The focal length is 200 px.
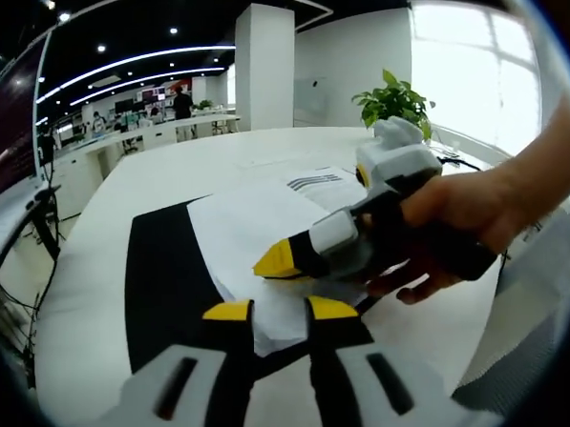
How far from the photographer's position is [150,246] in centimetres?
23.5

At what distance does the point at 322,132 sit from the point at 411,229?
3.466 feet

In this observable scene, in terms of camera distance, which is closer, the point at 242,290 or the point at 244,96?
the point at 242,290

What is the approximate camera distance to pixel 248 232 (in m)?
0.27

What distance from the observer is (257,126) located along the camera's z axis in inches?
104.72

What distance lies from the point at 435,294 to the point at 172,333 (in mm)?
278

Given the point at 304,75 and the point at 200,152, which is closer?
the point at 200,152

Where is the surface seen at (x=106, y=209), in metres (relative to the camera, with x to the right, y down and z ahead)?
(-0.400, -0.006, 0.319)

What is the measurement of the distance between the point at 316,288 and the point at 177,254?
6.87 inches

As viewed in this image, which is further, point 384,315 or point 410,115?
point 410,115

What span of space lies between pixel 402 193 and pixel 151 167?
2.253ft

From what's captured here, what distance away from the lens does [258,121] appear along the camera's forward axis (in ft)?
8.65

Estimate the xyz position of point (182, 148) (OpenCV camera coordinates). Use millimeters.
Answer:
(-444, -283, 761)

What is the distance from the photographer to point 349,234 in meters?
0.12

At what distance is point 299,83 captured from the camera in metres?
3.26

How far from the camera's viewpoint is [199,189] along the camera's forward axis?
0.39 m

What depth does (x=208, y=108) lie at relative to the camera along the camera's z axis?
455.0 cm

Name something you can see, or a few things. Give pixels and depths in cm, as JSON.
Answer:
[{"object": "page", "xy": [247, 221], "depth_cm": 28.7}]
